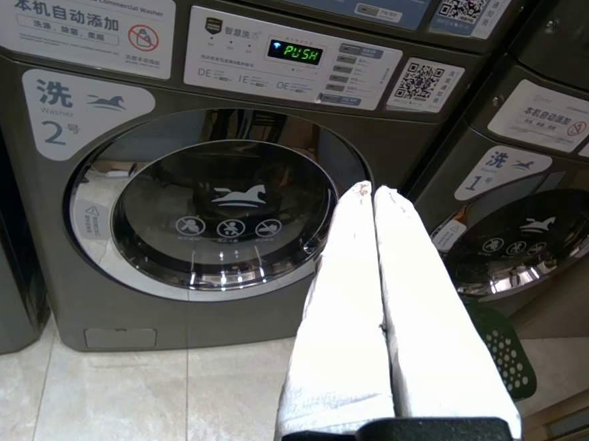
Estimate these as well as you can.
Q1. Relative to the camera, is the spot at pixel (22, 32) farther off than the spot at pixel (433, 39)? (yes/no)
A1. No

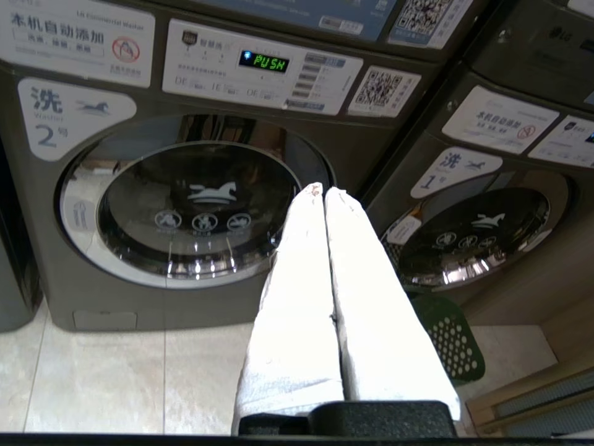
Q2. Relative to the camera, is the spot at pixel (228, 46) farther off than the spot at pixel (159, 343)? (yes/no)
A2. No

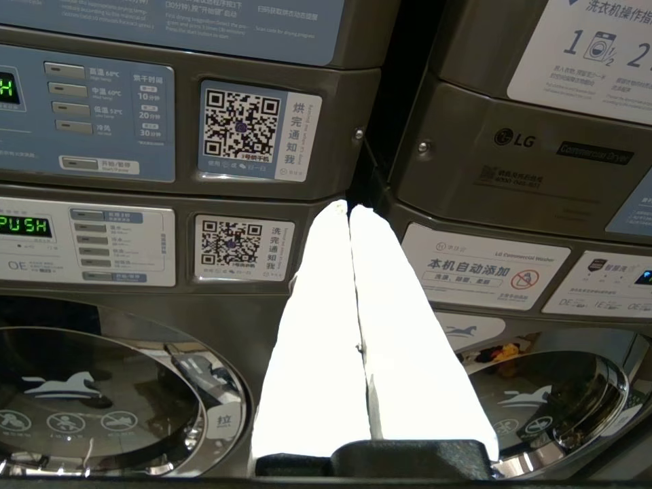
Q3. Relative to the camera, is the spot at pixel (175, 111) farther off than the spot at pixel (284, 172)? (yes/no)
A3. No

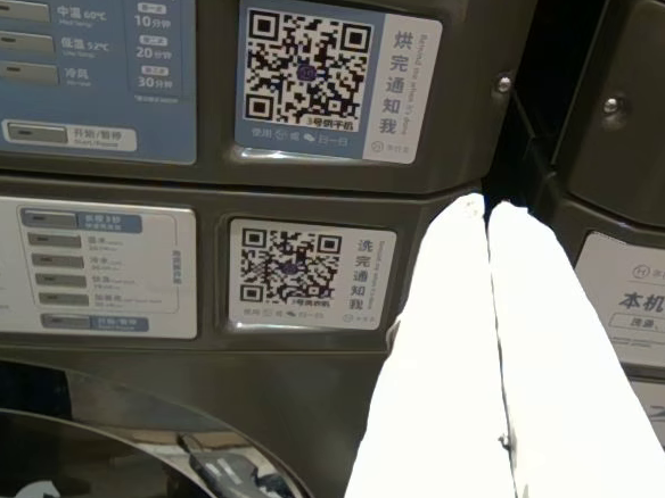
Q4. Relative to the camera, is the spot at pixel (253, 35) farther off than the spot at pixel (175, 395)? (yes/no)
A4. No

